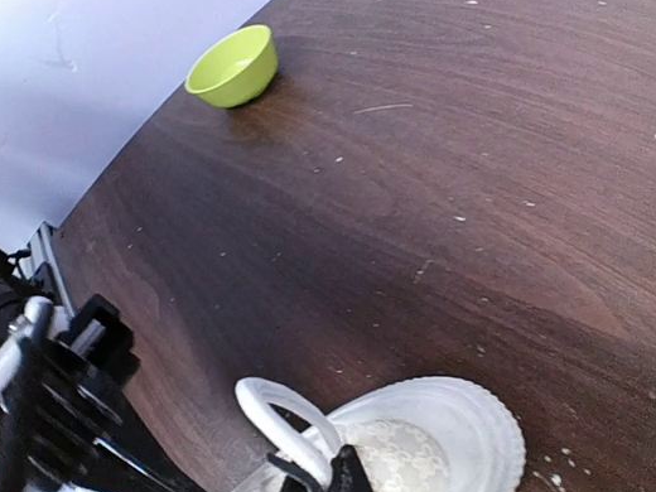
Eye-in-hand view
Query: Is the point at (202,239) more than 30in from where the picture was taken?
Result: no
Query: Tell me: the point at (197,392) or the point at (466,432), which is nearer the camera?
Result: the point at (466,432)
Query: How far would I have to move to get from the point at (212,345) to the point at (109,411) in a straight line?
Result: 9.2in
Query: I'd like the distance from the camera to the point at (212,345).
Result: 12.3in
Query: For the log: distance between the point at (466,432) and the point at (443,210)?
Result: 6.3in
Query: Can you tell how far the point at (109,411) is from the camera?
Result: 3.3in
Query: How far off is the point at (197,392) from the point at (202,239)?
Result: 5.6in
